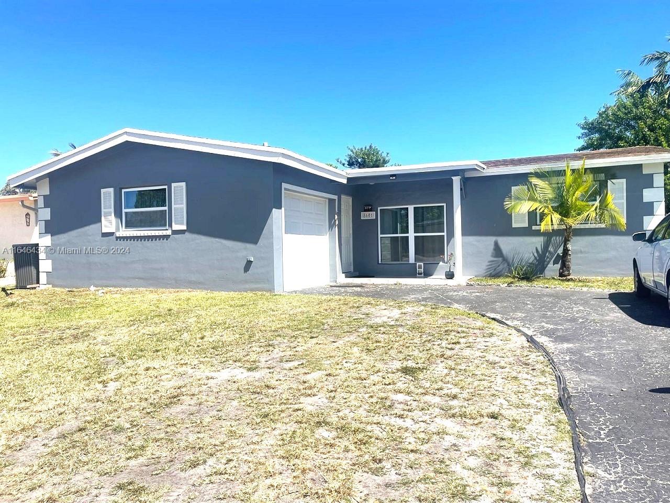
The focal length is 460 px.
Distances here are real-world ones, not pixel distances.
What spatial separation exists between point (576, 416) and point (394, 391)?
1.34 meters

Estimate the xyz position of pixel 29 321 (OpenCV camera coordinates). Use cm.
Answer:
(-509, 117, 770)

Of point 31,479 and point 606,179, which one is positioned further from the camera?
point 606,179

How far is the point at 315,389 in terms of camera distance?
3.96 meters

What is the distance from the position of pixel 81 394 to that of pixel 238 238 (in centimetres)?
691

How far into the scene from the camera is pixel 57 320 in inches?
304

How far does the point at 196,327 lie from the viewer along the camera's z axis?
6793mm

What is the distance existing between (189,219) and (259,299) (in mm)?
3426

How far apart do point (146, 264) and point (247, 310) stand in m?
5.10

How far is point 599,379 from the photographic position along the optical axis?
4.10m

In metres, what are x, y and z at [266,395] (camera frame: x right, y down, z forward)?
(-0.58, 1.21, 3.88)

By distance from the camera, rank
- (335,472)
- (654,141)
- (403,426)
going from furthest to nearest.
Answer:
(654,141), (403,426), (335,472)

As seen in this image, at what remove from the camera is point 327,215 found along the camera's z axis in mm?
13422

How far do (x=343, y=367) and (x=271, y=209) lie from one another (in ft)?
20.8

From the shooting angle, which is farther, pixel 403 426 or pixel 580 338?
pixel 580 338

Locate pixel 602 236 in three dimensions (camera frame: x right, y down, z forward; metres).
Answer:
(7.07, -0.39, 12.24)

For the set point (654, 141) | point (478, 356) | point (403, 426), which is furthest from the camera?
point (654, 141)

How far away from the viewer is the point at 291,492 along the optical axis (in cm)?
240

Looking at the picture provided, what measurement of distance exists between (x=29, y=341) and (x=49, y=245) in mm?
7935

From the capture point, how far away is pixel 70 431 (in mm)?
3299

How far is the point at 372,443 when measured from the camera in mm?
2924

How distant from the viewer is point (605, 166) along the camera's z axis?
475 inches

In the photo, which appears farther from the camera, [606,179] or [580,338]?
[606,179]
